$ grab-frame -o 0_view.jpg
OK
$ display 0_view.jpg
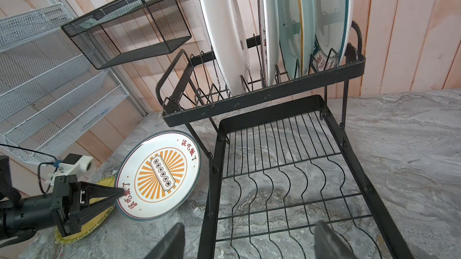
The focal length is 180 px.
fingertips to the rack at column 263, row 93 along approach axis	0.159 m
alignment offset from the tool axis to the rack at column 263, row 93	right 0.021 m and up 0.021 m
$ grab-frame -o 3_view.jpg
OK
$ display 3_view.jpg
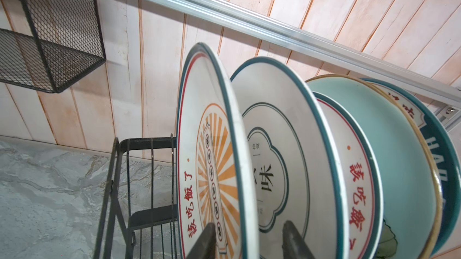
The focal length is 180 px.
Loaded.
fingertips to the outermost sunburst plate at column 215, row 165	0.063 m
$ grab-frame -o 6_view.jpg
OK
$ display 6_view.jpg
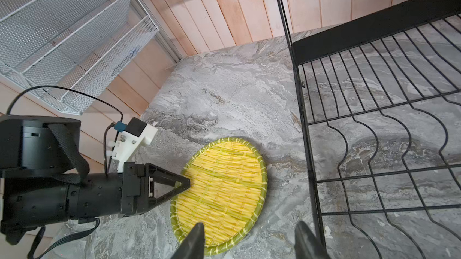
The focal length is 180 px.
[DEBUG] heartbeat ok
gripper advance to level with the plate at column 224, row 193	0.165 m
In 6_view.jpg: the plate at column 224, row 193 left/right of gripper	left
